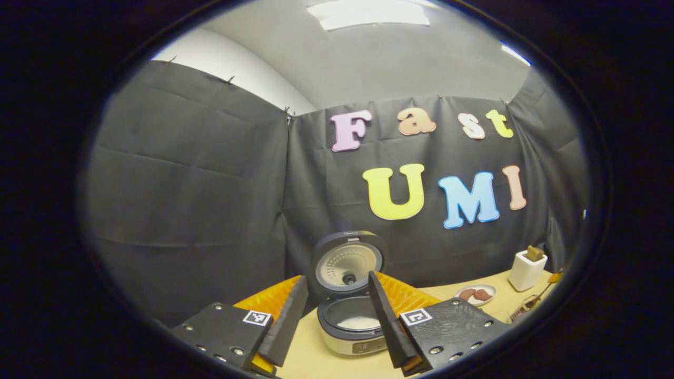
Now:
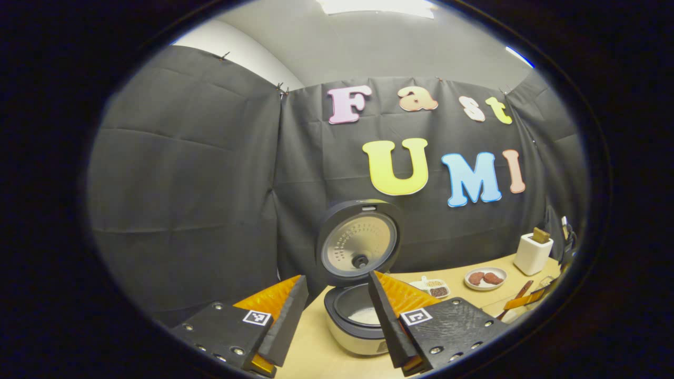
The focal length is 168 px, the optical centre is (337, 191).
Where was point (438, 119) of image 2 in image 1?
[437, 141]
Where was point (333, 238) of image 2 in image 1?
[325, 260]
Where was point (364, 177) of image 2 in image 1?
[364, 203]
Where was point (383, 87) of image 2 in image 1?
[383, 111]
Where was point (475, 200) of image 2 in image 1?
[471, 220]
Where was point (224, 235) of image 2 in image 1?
[237, 252]
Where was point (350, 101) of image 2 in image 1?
[352, 128]
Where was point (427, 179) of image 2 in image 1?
[423, 204]
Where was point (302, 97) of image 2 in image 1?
[307, 123]
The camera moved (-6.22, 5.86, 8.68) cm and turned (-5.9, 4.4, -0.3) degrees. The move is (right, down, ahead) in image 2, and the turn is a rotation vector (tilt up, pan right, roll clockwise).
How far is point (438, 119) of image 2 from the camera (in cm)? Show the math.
Same point in image 1: (437, 141)
Lens distortion: too large to triangulate
Depth ≈ 79.6 cm
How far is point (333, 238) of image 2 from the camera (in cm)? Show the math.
Same point in image 1: (325, 260)
Lens distortion: too large to triangulate
Depth ≈ 37.1 cm
